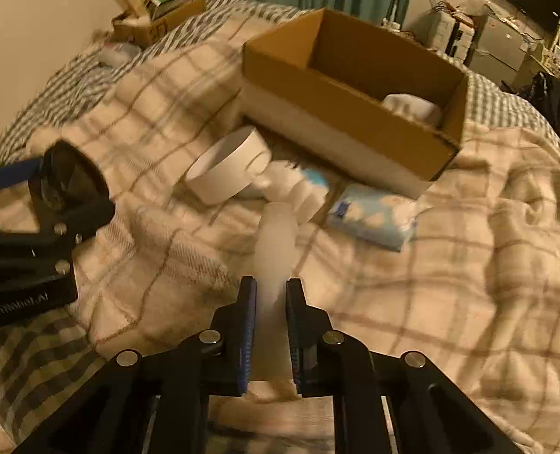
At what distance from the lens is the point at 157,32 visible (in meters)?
0.442

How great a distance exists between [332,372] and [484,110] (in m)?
0.483

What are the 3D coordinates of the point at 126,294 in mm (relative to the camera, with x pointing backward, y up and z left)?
(-163, -49, 107)

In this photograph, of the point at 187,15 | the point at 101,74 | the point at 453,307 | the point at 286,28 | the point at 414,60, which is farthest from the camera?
the point at 187,15

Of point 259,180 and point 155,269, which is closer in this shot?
point 155,269

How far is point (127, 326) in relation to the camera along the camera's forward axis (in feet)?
0.494

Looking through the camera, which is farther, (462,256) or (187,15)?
(187,15)

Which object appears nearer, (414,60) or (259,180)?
(259,180)

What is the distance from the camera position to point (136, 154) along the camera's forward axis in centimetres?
25.5

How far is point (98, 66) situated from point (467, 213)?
756 mm

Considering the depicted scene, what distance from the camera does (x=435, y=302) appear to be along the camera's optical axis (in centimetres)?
16.4

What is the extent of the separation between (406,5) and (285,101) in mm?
2321

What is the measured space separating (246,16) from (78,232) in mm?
420

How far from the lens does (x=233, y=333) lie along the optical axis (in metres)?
0.076

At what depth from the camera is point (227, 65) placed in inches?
12.45

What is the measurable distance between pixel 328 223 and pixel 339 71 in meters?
0.259

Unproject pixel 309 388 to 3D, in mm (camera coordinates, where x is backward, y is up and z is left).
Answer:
(-61, -42, -8)

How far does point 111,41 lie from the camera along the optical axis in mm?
469

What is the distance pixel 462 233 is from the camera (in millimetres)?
209

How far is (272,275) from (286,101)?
0.187 m

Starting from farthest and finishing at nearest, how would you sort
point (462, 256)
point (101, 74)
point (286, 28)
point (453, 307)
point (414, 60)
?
point (101, 74) → point (414, 60) → point (286, 28) → point (462, 256) → point (453, 307)

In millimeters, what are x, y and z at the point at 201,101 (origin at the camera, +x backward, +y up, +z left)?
(-296, 155, 96)

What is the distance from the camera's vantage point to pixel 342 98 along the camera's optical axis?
201mm
